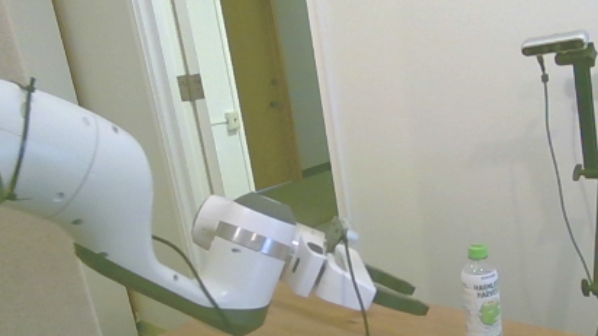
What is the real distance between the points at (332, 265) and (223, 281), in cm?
14.8
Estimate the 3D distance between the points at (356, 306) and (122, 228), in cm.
32.5
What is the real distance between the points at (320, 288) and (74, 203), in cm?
33.8
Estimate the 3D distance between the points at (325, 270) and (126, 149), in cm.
31.2
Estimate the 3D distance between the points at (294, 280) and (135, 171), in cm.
29.5
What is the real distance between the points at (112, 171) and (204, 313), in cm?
21.3
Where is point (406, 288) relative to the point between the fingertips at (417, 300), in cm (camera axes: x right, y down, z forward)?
-1.6, -1.3, 3.5
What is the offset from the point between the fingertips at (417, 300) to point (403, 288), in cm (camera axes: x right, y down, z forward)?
-2.1, -1.3, 3.5
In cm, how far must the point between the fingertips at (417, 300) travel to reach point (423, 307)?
4.8
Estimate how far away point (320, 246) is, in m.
0.798
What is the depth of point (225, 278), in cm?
68.8
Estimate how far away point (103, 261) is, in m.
0.568
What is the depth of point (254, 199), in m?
0.714
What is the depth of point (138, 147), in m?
0.564
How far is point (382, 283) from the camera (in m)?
0.914
